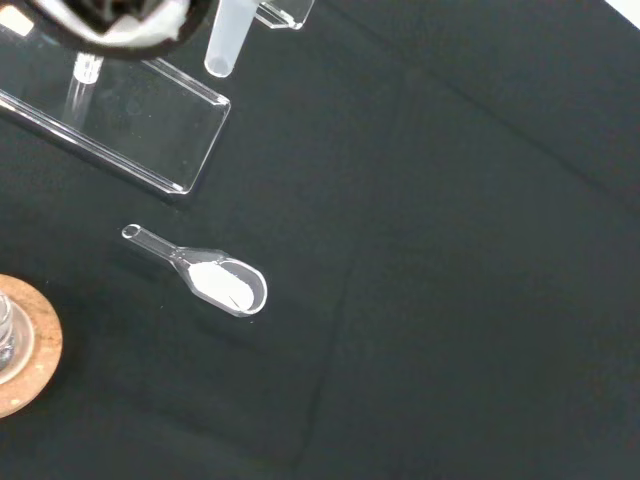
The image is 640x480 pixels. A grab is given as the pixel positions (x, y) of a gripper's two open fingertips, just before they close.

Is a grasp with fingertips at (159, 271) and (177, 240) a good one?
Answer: Yes

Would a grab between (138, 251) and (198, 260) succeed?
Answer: No

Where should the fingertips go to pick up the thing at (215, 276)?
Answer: [[154, 280], [183, 232]]

